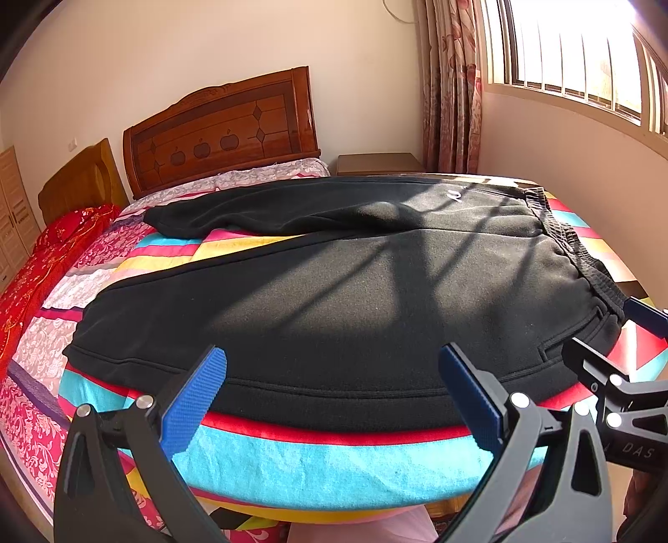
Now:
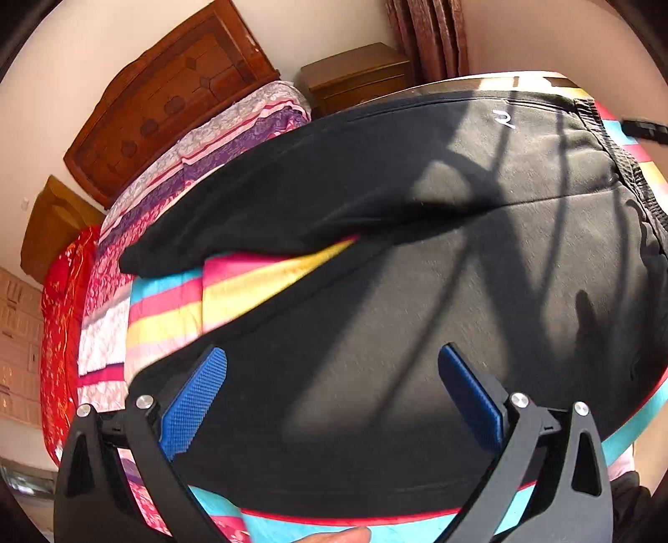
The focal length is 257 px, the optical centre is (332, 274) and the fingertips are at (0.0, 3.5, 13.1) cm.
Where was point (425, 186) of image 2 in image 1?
[368, 207]
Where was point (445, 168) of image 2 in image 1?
[388, 204]
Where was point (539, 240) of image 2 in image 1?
[444, 250]
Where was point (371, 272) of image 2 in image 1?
[317, 249]
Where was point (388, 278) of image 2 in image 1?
[326, 253]
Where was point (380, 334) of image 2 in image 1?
[307, 279]
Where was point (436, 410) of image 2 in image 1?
[324, 329]
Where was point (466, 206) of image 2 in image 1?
[392, 223]
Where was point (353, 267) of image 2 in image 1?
[307, 244]
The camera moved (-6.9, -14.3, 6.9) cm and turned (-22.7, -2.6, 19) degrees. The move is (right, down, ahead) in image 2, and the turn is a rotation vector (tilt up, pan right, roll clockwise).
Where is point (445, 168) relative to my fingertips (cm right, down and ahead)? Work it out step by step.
Match in image 1: (388, 204)
Lens distortion: too large to triangulate
Depth by eye ≈ 20.2 cm
Right of the camera ≈ 10.3 cm
Down from the camera ≈ -9.6 cm
Offset = (right, down, depth) - fingertips = (10.3, -9.6, 20.2) - (0.0, 3.5, 13.1) = (10.3, -13.1, 7.1) cm
Would closing now pinch that exact spot? no
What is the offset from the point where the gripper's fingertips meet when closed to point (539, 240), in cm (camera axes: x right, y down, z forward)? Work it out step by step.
Match in image 1: (444, 250)
Lens distortion: noticeable, but triangulation still works here
With the camera's turn undone = (444, 250) rotated by (22.7, 2.6, -19) degrees = (442, 90)
Parallax in y = 90 - 240 = -150 px
Pixels from centre = 90 - 274 = -184 px
Depth = (focal length * move down - pixels from centre * move ahead) / parallax = (257 * (-14.3) - (-184) * 6.9) / (-150) = (-3675.1 - (-1269.6)) / (-150) = -2405.5 / (-150) = 16.0 cm
Right of the camera ≈ 17.2 cm
Down from the camera ≈ -2.8 cm
Offset = (right, down, depth) - fingertips = (17.2, -2.8, 16.0) - (0.0, 3.5, 13.1) = (17.2, -6.3, 2.9) cm
Would closing now pinch that exact spot? no
